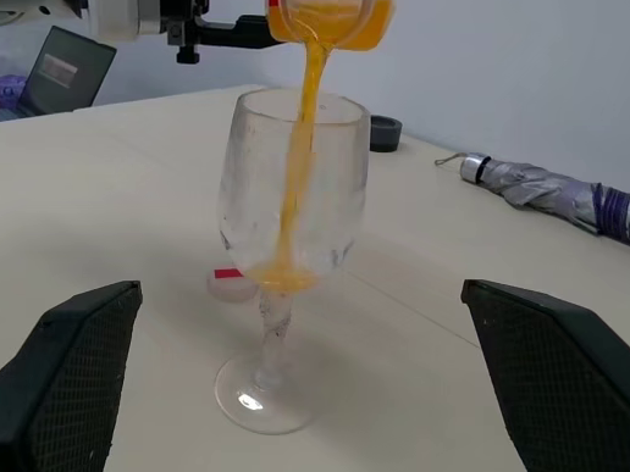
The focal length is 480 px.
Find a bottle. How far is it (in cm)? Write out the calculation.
Position in the image: (335, 3)
Opposite edges: (267, 4), (394, 4)
Size in the image = 394 − 267 = 127 px
Actual size ≈ 5.3 cm
Depth = focal length × actual size / size in the image = 480 × 5.3 / 127 = 20.0 cm
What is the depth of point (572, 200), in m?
0.50
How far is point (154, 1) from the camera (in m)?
0.24
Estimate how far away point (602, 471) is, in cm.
6.3
